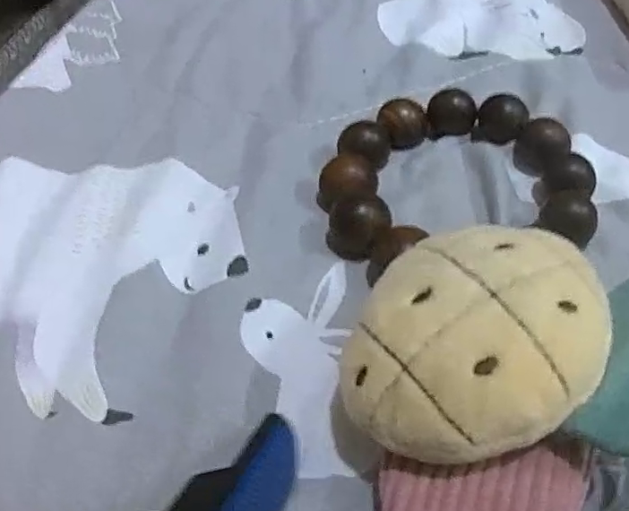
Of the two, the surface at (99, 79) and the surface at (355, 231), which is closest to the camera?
the surface at (355, 231)
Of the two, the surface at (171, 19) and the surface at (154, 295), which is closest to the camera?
the surface at (154, 295)
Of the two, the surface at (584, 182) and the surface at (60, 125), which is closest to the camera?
the surface at (584, 182)
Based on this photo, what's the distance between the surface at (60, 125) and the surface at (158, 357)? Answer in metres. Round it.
0.15 m
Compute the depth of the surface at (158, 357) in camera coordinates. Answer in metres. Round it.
0.15 m
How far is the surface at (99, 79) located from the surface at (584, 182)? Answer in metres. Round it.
0.24 m
